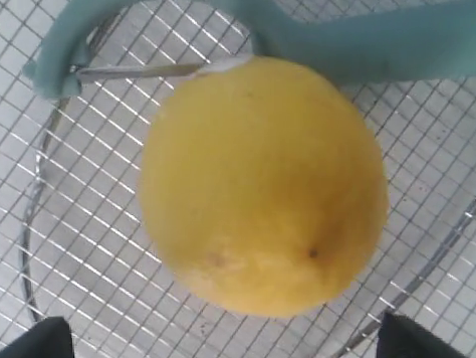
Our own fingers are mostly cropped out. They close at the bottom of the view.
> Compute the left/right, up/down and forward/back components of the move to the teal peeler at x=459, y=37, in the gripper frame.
right 2.4 in, then up 2.8 in, then forward 1.6 in
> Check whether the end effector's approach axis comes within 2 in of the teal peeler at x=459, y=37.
no
